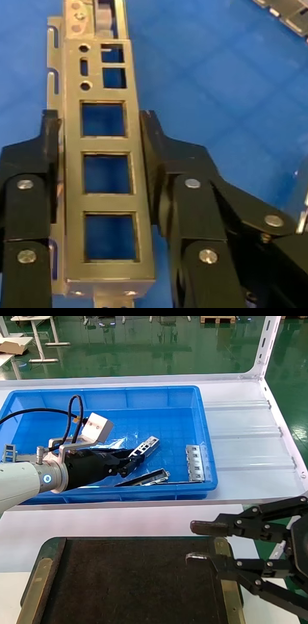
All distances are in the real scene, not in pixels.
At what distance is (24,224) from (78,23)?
0.374 ft

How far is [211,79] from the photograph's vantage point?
0.727ft

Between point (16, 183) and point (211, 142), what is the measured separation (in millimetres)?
108

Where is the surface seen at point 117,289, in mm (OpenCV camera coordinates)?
(-12, 42, 142)

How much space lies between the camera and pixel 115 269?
0.450 ft

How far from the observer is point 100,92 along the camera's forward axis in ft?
0.564

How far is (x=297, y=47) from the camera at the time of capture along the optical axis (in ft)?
0.801

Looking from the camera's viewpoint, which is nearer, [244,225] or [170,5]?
[244,225]

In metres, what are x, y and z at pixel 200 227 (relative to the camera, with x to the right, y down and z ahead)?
(0.010, 0.016, 0.106)

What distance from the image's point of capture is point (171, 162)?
13.3cm

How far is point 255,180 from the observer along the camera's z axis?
20.1cm

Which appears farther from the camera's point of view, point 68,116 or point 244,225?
point 68,116

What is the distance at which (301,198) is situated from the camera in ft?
0.611

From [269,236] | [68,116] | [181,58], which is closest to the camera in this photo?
[269,236]

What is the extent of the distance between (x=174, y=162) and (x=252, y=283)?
0.123 ft

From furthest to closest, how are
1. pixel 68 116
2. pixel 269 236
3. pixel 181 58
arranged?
pixel 181 58
pixel 68 116
pixel 269 236

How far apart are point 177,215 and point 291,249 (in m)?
0.025

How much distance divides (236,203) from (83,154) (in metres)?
0.059

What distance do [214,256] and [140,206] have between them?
2.09 inches

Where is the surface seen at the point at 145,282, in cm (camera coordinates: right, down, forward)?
(-0.3, 3.8, 13.8)

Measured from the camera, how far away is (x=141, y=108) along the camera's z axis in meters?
0.204

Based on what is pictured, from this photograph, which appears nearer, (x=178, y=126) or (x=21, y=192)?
(x=21, y=192)

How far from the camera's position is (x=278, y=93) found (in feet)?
0.742
